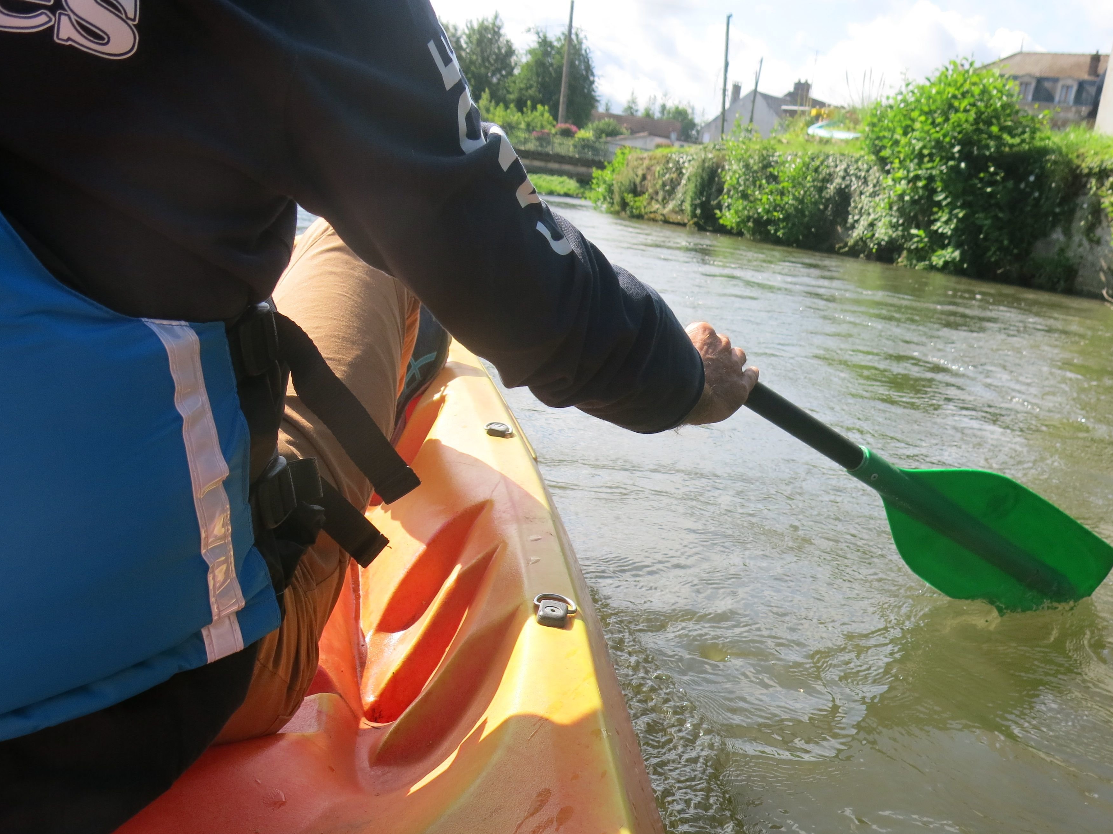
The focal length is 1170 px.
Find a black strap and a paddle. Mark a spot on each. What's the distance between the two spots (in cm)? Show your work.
Black strap: at (344, 415), depth ~ 106.4 cm
Paddle: at (964, 524), depth ~ 181.1 cm
Offset in the image plane ~ 79.9 cm
Depth offset = 181.1 - 106.4 = 74.7 cm
Total distance = sqrt(offset in the image plane**2 + depth offset**2) = sqrt(79.9**2 + 74.7**2) = 109.4 cm
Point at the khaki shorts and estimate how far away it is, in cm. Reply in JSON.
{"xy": [377, 377], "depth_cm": 122.5}
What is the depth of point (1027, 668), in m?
1.69
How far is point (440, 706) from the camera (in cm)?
115.6
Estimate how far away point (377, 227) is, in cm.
90.1
